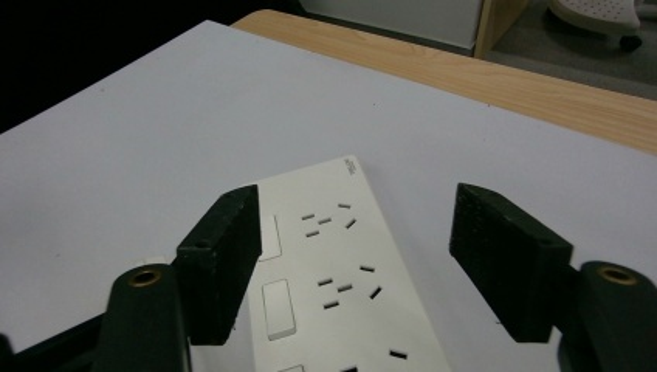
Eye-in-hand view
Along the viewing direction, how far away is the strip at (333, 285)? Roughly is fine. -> 17 cm.
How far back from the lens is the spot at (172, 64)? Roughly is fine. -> 41 cm.
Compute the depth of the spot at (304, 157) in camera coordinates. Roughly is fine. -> 27 cm.
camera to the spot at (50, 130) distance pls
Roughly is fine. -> 35 cm.
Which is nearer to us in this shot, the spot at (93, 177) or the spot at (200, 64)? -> The spot at (93, 177).
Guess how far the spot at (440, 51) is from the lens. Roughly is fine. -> 38 cm.
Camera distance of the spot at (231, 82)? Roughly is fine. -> 36 cm.
